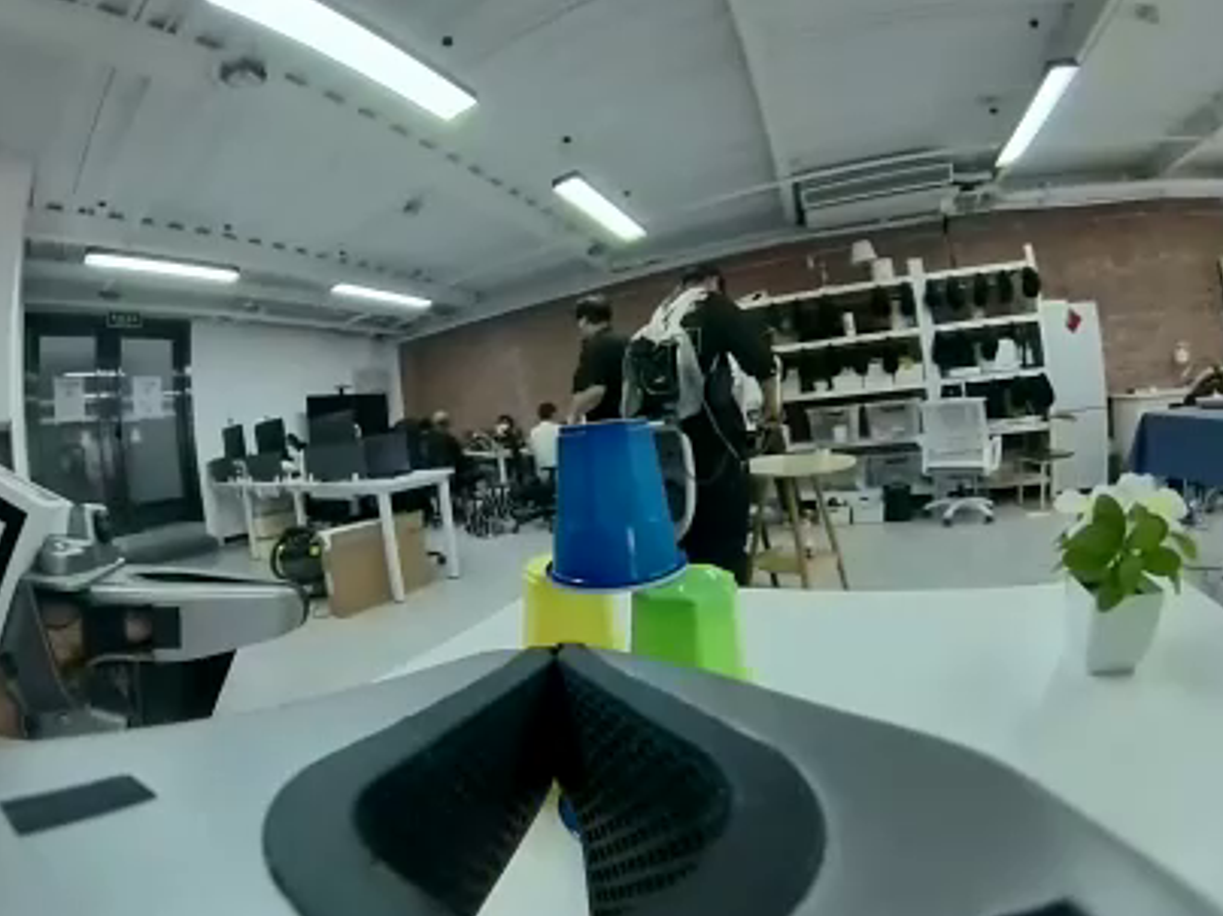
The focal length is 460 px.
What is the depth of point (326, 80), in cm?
190.4
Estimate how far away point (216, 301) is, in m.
4.307
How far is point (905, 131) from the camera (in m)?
2.563
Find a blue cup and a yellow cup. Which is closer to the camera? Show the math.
Blue cup: at (608, 523), depth ≈ 20.4 cm
Yellow cup: at (562, 617), depth ≈ 23.0 cm
Compare the depths: 20.4 < 23.0
Closer to the camera: blue cup
